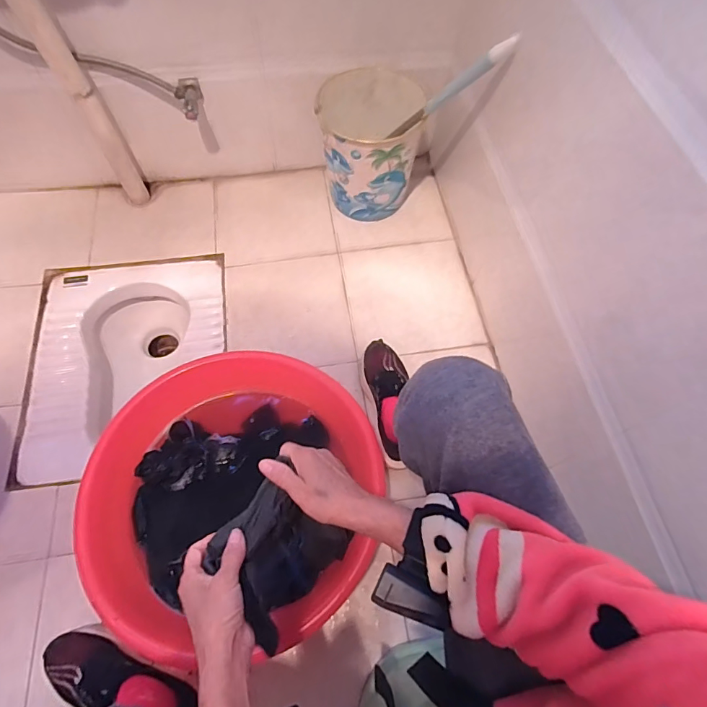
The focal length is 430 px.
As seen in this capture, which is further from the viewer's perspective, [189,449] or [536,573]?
[189,449]

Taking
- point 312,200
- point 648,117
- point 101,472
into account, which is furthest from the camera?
point 312,200

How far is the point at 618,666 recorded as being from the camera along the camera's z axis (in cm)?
27.6

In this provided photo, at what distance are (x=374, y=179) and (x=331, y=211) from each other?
0.196m

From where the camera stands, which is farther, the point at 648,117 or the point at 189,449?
the point at 189,449

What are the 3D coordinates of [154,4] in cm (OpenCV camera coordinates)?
(-40.0, -70.0, 86.7)

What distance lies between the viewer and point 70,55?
0.865 m

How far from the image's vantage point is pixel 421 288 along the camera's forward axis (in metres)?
1.068

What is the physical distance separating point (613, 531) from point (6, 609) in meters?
1.000

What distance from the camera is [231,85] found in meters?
1.019

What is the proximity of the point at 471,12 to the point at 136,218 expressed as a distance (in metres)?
0.945

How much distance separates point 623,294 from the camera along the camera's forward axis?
0.563m

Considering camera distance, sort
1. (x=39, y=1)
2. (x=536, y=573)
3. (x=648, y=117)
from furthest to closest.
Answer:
(x=39, y=1), (x=648, y=117), (x=536, y=573)

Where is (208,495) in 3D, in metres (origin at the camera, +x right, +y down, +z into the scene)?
(-0.322, 0.314, 0.958)

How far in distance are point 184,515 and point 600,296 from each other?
858 millimetres

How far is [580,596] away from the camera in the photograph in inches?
11.90

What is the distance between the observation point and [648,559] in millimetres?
580

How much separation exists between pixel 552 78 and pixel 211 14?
2.291ft

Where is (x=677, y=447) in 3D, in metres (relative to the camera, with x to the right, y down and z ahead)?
(0.379, 0.110, 0.504)

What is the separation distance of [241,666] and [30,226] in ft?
4.099

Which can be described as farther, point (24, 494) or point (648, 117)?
point (24, 494)

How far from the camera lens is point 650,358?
1.743 ft

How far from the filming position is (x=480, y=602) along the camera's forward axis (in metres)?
0.349
